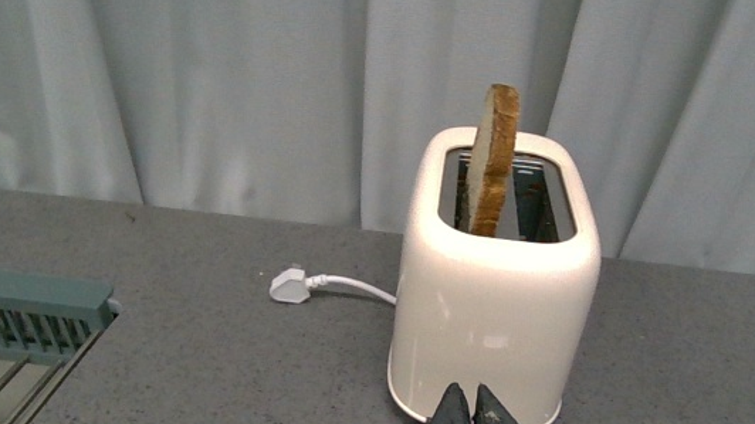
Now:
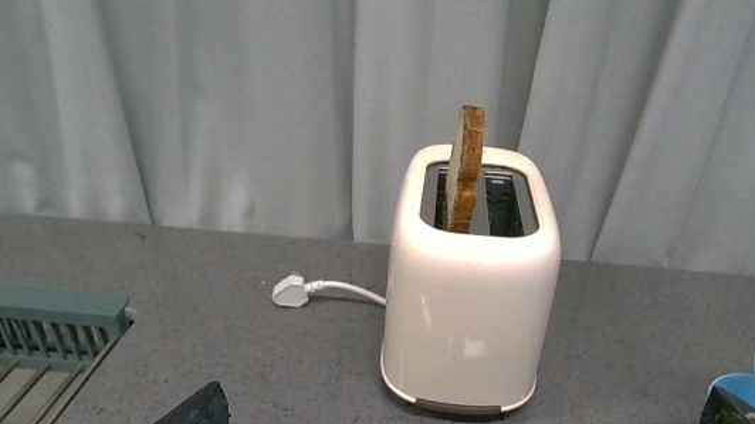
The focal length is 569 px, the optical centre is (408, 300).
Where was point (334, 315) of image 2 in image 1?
[337, 313]
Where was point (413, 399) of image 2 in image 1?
[423, 418]
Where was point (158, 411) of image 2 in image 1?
[137, 422]
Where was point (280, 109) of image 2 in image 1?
[283, 82]
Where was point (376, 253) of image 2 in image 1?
[386, 242]
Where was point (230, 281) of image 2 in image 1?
[225, 271]
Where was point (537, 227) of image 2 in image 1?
[573, 231]
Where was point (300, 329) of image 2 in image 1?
[299, 329]
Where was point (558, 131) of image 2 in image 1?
[592, 114]
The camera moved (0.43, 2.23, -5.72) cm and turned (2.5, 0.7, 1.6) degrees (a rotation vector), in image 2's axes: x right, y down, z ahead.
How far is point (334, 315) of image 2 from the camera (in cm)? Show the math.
Same point in image 1: (337, 313)
Lens distortion: small
With the camera's turn undone = (337, 313) rotated by (-2.5, -0.7, -1.6) degrees = (331, 340)
Shift in y = 340 - 315 = 25 px
Pixels from centre = 340 - 300 = 40 px
Depth = (focal length × move down - pixels from centre × move ahead) / shift = (569 × 2.23 - 40 × (-5.72)) / 25 = (1268.87 - (-228.8)) / 25 = 1497.67 / 25 = 59.9 cm
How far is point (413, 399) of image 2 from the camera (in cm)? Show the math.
Same point in image 1: (423, 418)
Lens distortion: small
With the camera's turn undone = (423, 418) rotated by (-2.5, -0.7, -1.6) degrees = (420, 444)
Shift in y = 444 - 399 = 45 px
Pixels from centre = 444 - 300 = 144 px
Depth = (focal length × move down - pixels from centre × move ahead) / shift = (569 × 2.23 - 144 × (-5.72)) / 45 = (1268.87 - (-823.68)) / 45 = 2092.55 / 45 = 46.5 cm
